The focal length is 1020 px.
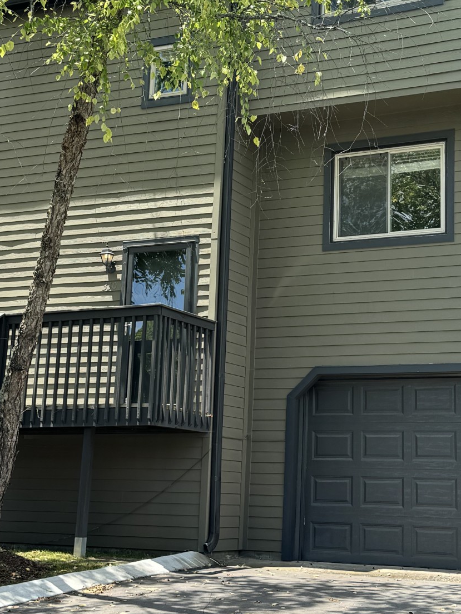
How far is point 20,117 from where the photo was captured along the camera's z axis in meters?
13.7

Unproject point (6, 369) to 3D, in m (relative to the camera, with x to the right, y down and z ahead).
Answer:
(-2.23, 0.62, 10.40)

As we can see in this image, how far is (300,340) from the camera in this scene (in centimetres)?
1191

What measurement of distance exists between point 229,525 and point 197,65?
206 inches

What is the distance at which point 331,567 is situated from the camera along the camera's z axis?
11.0 meters

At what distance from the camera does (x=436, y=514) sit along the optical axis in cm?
1098

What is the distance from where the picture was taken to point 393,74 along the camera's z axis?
11091 millimetres

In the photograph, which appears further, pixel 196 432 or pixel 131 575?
pixel 196 432

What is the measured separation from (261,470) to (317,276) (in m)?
2.34

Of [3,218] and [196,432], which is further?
[3,218]

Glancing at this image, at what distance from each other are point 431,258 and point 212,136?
2977 millimetres

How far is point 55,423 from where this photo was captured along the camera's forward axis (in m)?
11.2

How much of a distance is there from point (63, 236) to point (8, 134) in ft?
6.02

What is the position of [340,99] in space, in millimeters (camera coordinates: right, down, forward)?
(1239, -2355, 11414)

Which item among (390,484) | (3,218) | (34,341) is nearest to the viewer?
(34,341)

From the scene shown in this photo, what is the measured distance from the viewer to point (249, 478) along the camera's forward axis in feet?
39.2

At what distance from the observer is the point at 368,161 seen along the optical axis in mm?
11878

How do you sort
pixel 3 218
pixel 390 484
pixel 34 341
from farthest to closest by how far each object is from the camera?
pixel 3 218 > pixel 390 484 > pixel 34 341

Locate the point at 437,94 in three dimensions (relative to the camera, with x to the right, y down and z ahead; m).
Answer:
(2.26, -2.31, 10.93)

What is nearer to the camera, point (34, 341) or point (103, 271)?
point (34, 341)

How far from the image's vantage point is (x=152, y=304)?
1071cm

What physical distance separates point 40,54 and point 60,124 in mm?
1118

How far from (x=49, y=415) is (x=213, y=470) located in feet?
6.18
